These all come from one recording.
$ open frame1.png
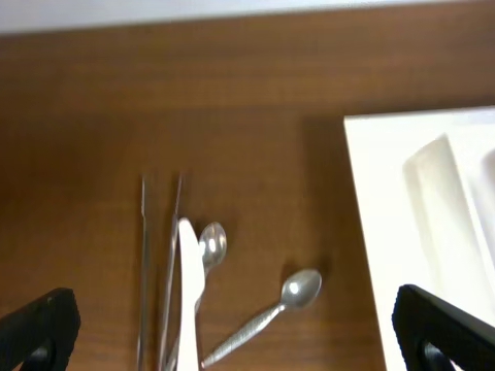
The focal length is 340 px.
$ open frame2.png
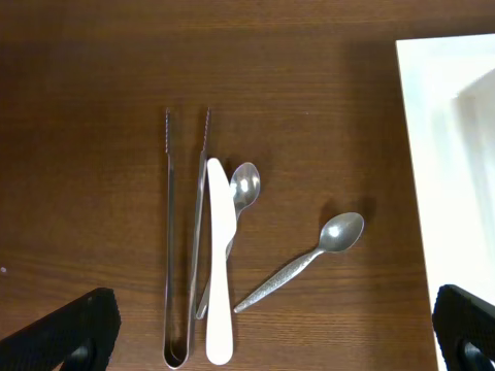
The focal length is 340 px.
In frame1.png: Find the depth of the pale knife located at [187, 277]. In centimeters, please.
32.4
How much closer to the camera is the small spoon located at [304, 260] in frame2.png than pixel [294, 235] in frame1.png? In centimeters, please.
5.3
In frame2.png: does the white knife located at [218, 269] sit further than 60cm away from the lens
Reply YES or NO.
NO
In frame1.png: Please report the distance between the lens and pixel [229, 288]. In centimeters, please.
32.3
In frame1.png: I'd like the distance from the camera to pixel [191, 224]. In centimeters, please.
34.9
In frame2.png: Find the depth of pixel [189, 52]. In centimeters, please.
35.7
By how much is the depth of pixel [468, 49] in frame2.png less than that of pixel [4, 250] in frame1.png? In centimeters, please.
9.5
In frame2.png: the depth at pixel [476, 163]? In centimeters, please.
28.0
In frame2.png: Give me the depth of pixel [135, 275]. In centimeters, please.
30.9
